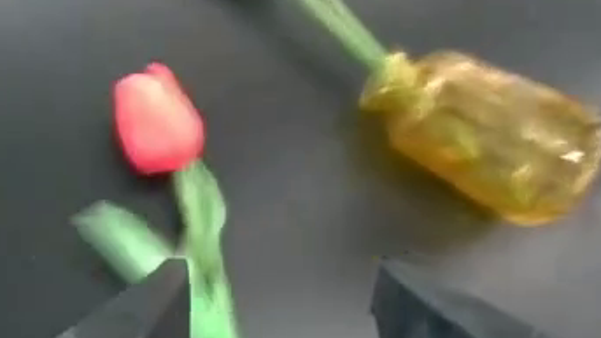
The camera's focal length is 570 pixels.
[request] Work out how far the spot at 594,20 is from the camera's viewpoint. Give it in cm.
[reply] 41.9 cm
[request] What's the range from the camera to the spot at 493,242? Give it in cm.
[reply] 32.4 cm
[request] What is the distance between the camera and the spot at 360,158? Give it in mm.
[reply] 311 mm
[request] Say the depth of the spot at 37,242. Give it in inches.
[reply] 9.3 in
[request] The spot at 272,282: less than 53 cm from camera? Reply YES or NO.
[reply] YES
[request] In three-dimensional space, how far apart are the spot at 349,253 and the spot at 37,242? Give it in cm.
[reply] 14.9 cm
